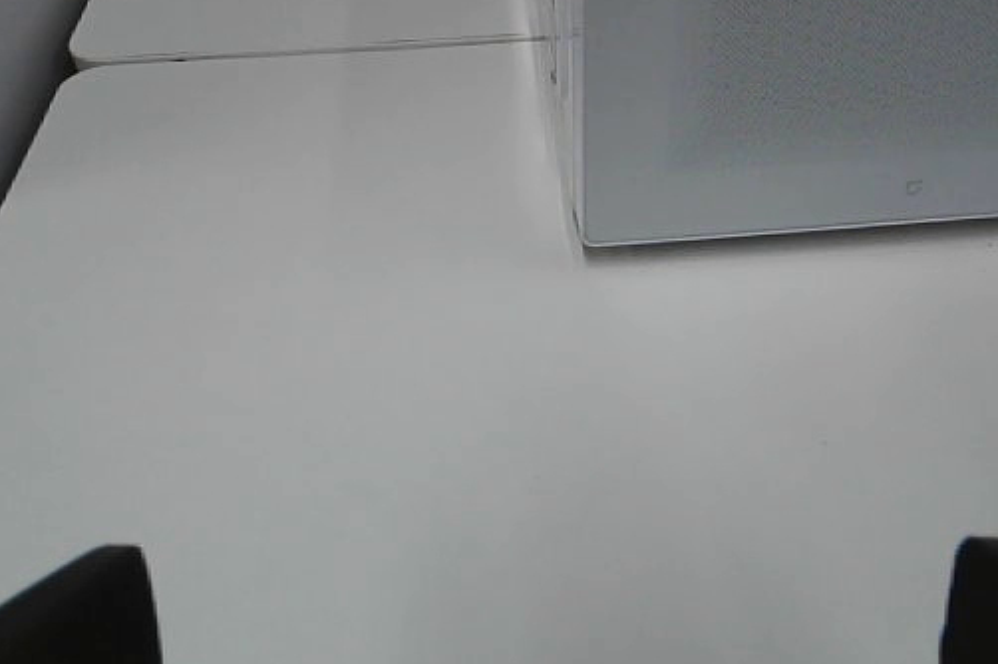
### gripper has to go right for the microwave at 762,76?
yes

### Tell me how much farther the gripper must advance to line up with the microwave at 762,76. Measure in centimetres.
roughly 36.3 centimetres

